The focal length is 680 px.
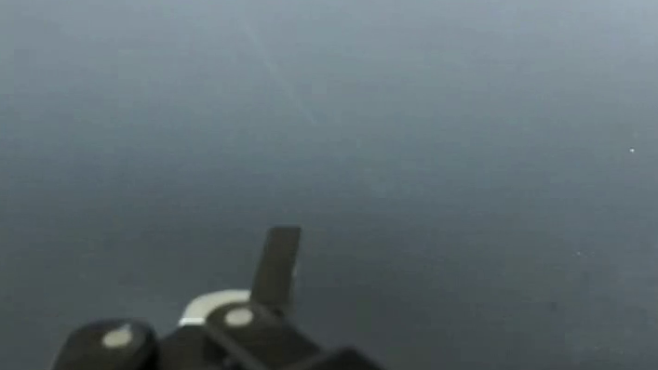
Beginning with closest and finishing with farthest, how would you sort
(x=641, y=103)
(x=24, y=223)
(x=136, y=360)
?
(x=136, y=360) < (x=641, y=103) < (x=24, y=223)

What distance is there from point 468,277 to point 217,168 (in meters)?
0.240

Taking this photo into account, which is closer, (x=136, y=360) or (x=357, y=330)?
(x=136, y=360)

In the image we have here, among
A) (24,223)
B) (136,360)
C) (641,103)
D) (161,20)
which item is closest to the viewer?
(136,360)

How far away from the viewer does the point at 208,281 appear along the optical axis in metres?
0.632

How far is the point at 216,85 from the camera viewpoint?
0.587m

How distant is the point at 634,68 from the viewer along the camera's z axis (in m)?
0.528

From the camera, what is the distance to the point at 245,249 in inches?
24.36

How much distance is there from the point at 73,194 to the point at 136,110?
0.103 meters

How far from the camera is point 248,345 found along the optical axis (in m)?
0.109

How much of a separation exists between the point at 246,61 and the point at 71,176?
7.68 inches

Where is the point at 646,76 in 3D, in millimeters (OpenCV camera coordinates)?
(250, -86, 527)

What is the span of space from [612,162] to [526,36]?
0.409 ft

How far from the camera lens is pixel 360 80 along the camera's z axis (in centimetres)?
56.6

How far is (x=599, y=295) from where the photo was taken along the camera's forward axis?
0.573 m

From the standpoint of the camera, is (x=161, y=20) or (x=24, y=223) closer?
(x=161, y=20)

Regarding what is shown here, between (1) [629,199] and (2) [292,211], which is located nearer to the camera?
(1) [629,199]

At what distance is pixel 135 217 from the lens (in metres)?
0.628

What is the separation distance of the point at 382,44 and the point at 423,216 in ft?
0.491

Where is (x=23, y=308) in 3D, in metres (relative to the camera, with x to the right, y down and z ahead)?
(-0.293, 0.119, 0.673)

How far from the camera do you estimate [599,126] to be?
54.2cm

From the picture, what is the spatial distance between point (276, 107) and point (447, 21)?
15.9 centimetres

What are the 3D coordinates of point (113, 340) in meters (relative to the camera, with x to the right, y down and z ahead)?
(-0.033, 0.024, 0.107)
